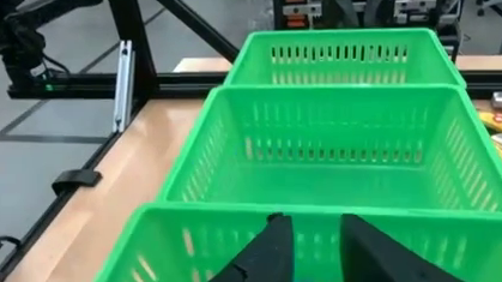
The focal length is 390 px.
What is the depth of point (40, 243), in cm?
42.2
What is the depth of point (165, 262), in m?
0.170
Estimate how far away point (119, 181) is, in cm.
50.1
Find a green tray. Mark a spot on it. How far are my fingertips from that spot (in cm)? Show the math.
Where the fingertips would meet: at (314, 229), depth ≈ 10.9 cm
Green tray: at (375, 55), depth ≈ 32.7 cm
Ahead = object depth − fingertip depth = 32.7 − 10.9 = 21.8 cm
Right of the fingertips ≈ 7.3 cm
Down from the fingertips ≈ -11.0 cm
Straight-line distance = √(ahead² + right² + down²) = √(21.8² + 7.3² + (-11.0)²) = 25.5 cm
